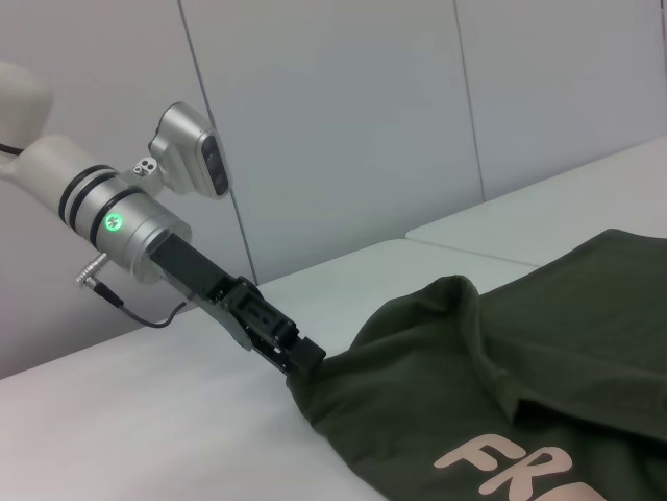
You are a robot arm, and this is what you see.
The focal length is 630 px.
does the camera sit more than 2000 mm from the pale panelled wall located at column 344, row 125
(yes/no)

No.

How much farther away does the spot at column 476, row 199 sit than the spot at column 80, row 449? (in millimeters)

By about 501 mm.

